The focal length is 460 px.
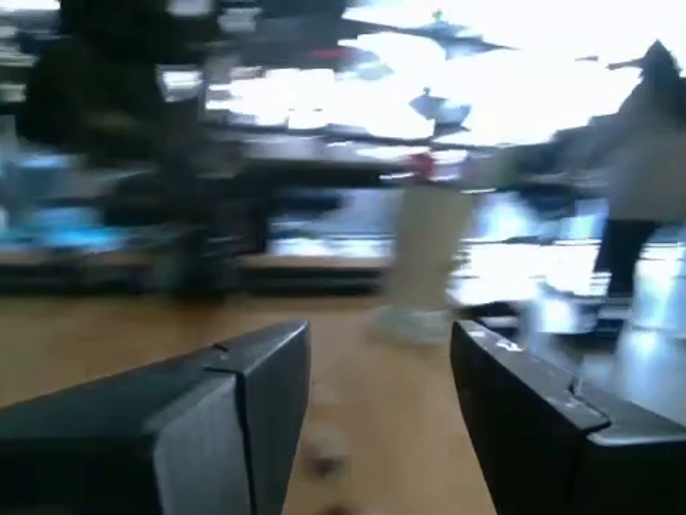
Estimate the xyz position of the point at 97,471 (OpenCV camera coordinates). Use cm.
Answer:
(-1.9, 1.7, 3.6)

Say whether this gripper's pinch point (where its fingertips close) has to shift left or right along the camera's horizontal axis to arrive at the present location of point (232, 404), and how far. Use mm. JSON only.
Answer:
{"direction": "left", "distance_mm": 27}

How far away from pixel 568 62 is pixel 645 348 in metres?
1.773

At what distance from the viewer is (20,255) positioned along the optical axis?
0.652 meters

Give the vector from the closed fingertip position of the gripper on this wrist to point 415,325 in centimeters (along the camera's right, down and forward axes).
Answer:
(7.9, 6.5, 46.7)

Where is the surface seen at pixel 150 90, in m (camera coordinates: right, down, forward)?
(-0.135, -0.117, 0.324)

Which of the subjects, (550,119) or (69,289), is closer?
(69,289)

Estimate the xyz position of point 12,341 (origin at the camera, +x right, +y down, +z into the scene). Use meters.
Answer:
(-0.347, 0.088, 0.483)

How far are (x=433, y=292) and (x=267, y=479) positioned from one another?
50.2 cm

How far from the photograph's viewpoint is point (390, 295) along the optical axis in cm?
57.5

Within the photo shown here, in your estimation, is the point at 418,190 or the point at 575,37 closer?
the point at 418,190

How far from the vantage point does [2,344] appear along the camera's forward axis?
18.71 inches

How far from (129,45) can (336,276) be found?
466mm

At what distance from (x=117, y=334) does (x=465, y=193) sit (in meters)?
0.424

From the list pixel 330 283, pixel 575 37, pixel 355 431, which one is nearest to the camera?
pixel 355 431

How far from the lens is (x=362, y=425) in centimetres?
41.8

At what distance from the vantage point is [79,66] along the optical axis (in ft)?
0.960

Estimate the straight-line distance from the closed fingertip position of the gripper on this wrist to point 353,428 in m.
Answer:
0.331

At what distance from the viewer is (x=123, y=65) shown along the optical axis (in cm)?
30.8

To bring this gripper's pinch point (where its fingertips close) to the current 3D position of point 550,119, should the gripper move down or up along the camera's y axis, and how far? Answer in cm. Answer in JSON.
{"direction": "up", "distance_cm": 90.5}

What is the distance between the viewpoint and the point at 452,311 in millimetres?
666

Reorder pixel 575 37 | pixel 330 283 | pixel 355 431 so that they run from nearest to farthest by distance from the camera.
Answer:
pixel 355 431, pixel 330 283, pixel 575 37

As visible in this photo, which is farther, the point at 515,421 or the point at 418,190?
the point at 418,190

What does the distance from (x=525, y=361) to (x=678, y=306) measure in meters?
3.926

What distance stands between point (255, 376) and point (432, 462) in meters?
0.352

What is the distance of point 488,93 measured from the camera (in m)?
2.876

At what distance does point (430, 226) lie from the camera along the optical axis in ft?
1.736
